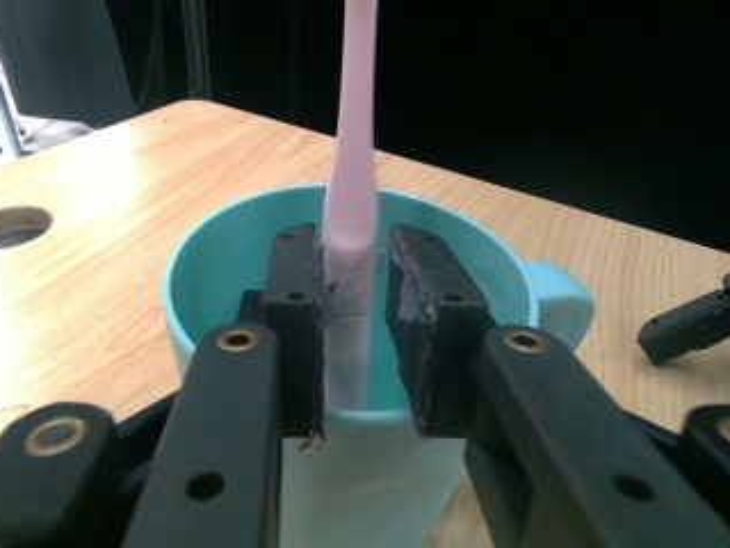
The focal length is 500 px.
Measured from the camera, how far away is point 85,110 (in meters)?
1.54

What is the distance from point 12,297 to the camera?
0.781ft

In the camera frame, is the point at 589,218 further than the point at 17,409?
Yes

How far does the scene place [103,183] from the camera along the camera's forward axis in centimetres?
34.0

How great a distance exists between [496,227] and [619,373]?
13.2 cm

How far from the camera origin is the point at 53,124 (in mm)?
1792

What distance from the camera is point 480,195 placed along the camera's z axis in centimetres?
38.1

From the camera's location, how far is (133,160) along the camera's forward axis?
0.37 meters

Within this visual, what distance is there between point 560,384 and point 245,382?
0.134 ft

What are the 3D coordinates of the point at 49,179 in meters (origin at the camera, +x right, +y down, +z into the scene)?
(-0.228, -0.068, 0.337)

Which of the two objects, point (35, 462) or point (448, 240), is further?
point (448, 240)

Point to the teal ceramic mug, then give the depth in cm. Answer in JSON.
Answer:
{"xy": [215, 284], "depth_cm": 14.0}

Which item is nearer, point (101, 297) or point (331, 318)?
point (331, 318)

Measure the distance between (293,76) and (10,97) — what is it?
1176 mm

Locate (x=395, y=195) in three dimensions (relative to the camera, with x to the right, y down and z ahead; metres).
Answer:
(0.009, -0.024, 0.154)

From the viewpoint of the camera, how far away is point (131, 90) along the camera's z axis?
4.698 ft

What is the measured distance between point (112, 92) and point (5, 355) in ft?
4.96

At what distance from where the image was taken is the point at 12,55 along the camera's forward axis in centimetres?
152.0
